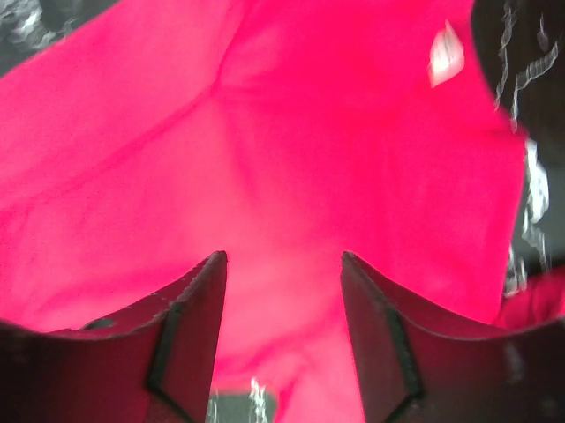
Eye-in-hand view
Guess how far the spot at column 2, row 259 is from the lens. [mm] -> About 351mm.
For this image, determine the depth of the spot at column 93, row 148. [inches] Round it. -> Looks like 12in.
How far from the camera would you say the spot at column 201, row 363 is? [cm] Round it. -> Estimated at 11cm.
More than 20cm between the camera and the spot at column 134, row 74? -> yes
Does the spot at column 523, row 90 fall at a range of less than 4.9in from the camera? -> no
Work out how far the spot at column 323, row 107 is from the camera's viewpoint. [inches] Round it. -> 11in from the camera.
